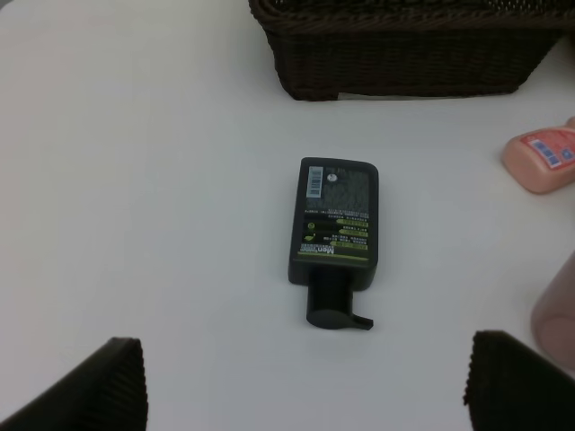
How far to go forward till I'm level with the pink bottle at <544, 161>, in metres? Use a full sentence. Measured along the approach axis, the fingertips are short of the pink bottle at <544, 161> by 0.324 m.
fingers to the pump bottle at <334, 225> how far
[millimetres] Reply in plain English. Straight-line range from the fingertips to the pump bottle at <334, 225>: 282 mm.
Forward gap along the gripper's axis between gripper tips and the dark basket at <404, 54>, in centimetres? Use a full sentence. Along the tool axis, the dark basket at <404, 54> sits beyond the tool tip by 38.8 cm.
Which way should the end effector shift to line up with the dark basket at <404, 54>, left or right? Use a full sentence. To reach the dark basket at <404, 54>, the hand has to go right.
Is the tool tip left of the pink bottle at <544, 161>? yes
